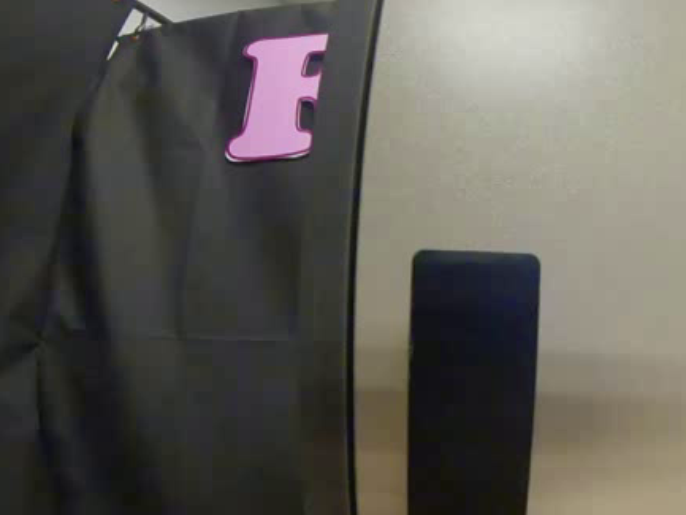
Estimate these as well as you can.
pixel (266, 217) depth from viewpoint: 856 millimetres
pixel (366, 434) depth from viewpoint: 131 millimetres
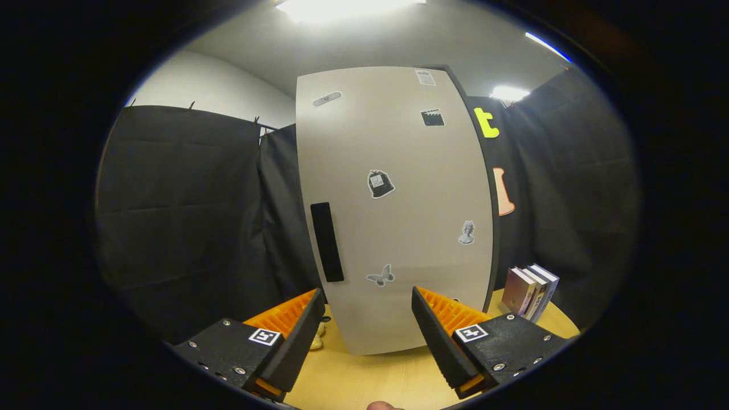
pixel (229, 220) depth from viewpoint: 784 millimetres
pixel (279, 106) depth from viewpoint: 1506 millimetres
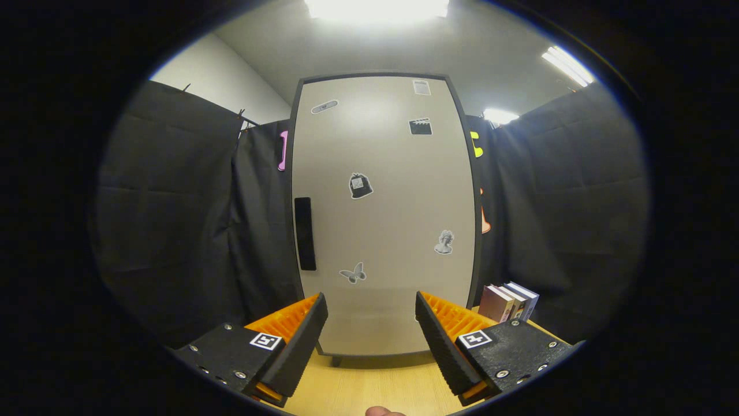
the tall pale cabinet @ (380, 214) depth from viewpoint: 356 millimetres
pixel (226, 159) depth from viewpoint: 840 millimetres
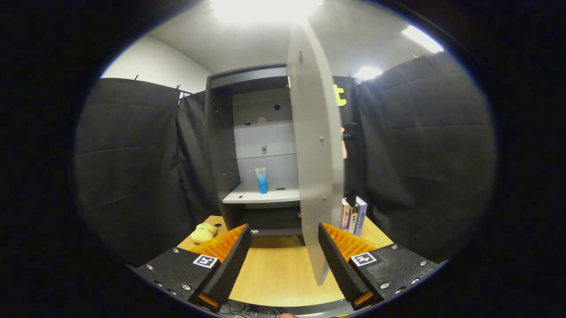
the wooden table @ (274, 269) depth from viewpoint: 446 millimetres
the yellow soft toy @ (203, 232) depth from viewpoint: 597 millimetres
